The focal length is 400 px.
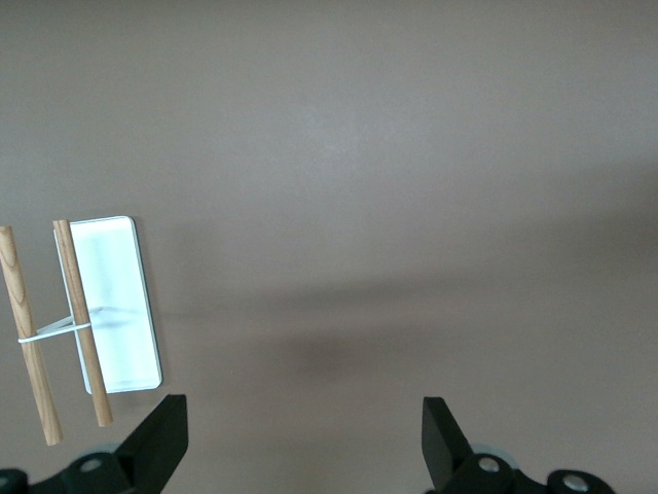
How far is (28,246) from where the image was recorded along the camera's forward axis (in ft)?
1.745

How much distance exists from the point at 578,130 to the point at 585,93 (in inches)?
1.75

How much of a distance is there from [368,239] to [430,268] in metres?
0.089

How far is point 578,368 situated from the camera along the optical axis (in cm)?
53.1

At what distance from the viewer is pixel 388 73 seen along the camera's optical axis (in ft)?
1.604

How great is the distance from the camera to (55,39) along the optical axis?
49.6cm

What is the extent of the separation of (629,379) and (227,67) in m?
0.665

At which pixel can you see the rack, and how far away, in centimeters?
[113, 309], 53.5 centimeters

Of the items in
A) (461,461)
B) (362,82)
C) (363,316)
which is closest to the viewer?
(461,461)

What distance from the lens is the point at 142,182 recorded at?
51.6 centimetres

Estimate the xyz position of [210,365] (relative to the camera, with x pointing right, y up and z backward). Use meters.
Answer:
(-0.168, -0.157, -0.546)

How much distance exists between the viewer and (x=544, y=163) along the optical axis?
0.497 meters

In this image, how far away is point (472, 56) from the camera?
483mm

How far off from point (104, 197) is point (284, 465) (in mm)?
443

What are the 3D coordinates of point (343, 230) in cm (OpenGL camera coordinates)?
(1.5, 2.8, -51.6)

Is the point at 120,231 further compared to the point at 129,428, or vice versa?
the point at 129,428

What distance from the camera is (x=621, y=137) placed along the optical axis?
490mm

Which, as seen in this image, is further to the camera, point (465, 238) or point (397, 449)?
point (397, 449)
